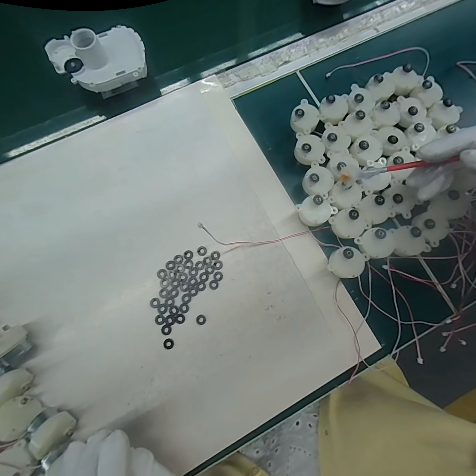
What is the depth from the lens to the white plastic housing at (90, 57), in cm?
27.8
